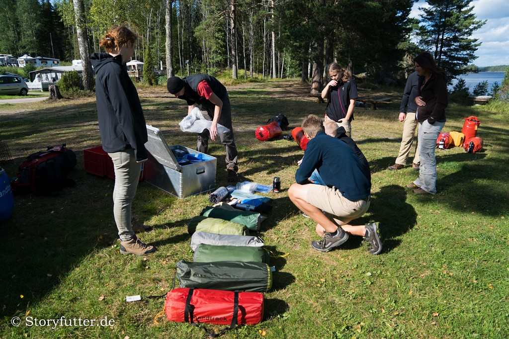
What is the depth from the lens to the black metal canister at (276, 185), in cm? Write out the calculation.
Edge pixels: (276, 176), (276, 192)
Physical span across the line of sight ≈ 27.2 cm
Span in the image = 192 − 176 = 16 px
Focal length ≈ 320 px
Distance = focal length × physical span / span in the image = 320 × 27.2 / 16 = 544.0 cm
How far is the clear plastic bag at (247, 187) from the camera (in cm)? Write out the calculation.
Edge pixels: (235, 185), (256, 188)
Physical span across the line of sight ≈ 36.3 cm
Span in the image = √((256 − 235)² + (188 − 185)²) = 21 px
Distance = focal length × physical span / span in the image = 320 × 36.3 / 21 = 553.1 cm
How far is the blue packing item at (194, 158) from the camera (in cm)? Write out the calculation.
Edge pixels: (183, 157), (202, 158)
Physical span across the line of sight ≈ 33.6 cm
Span in the image = √((202 − 183)² + (158 − 157)²) = 19 px
Distance = focal length × physical span / span in the image = 320 × 33.6 / 19 = 565.9 cm
